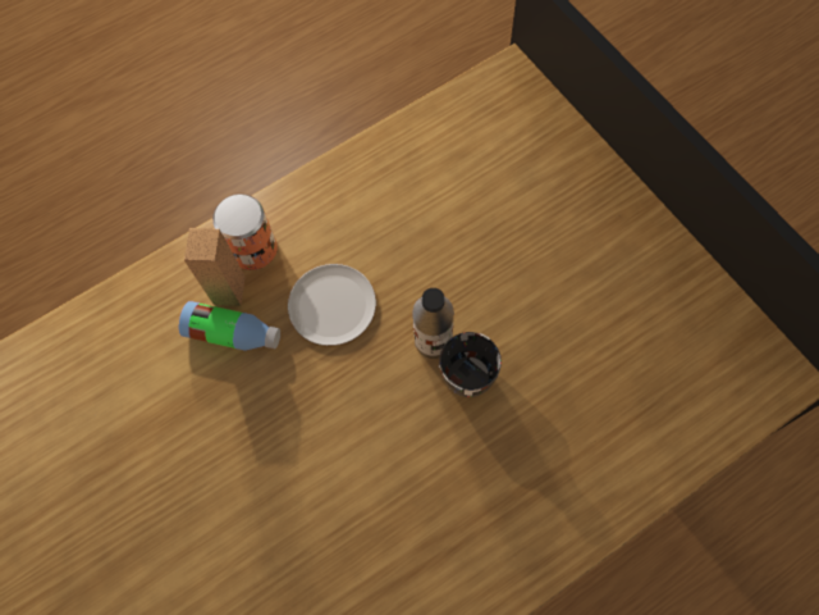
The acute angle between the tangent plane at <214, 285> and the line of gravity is 0°.
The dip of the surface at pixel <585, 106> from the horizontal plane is 90°.
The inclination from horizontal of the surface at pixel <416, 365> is 0°.
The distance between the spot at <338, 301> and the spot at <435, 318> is 21.1cm.
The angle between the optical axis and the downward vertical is 23°.
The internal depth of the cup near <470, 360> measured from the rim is 7.0cm.
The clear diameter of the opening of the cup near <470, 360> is 8.1cm.
